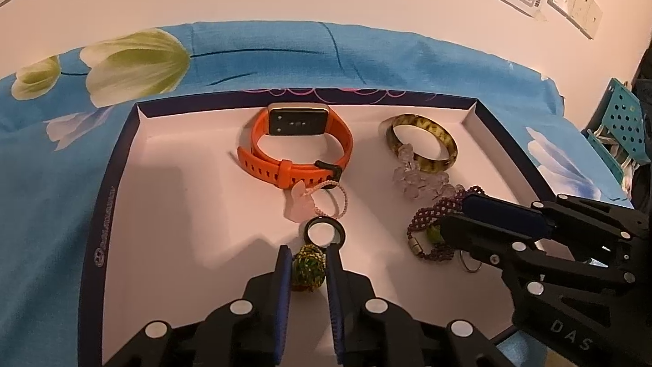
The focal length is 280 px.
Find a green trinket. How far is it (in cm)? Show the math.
Pixel: (308, 265)
Opposite edges: (307, 290), (311, 244)
Apparent span = √((311 − 307)² + (290 − 244)²) = 46 px
Real span ≈ 2.2 cm
Distance = focal length × real span / apparent span = 280 × 2.2 / 46 = 13.4 cm
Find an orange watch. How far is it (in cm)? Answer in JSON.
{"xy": [291, 119], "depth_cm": 18.7}
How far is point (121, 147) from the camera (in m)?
0.140
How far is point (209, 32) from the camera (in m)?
0.231
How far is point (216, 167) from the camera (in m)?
0.168
